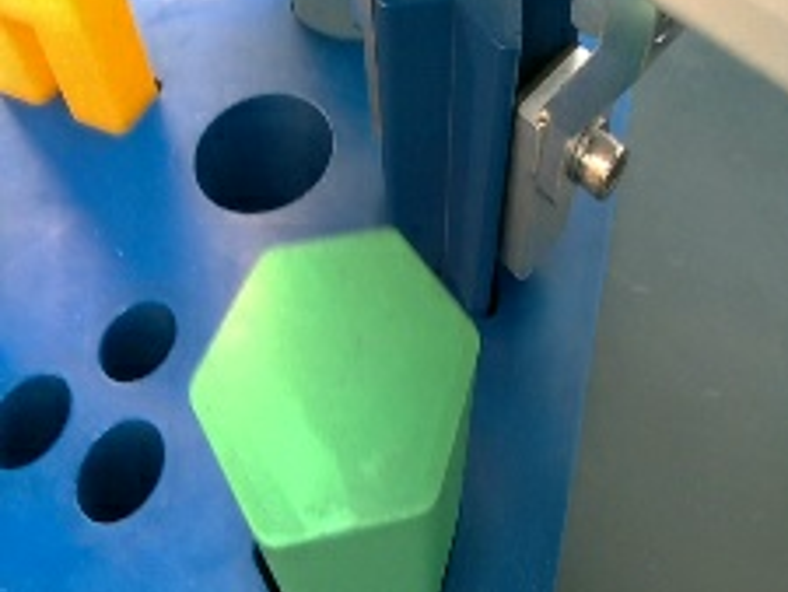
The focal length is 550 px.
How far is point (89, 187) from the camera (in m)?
0.159
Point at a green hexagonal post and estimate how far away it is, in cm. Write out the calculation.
Position in the image: (330, 397)
Edges: (239, 496), (470, 387)
Size in pixels = sqrt((470 - 239)**2 + (496 - 387)**2) = 255 px
Physical size ~ 3.1 cm
Distance from the camera = focal length * physical size / size in pixels = 550 * 3.1 / 255 = 6.7 cm
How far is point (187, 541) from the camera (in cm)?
11.1
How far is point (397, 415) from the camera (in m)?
0.070
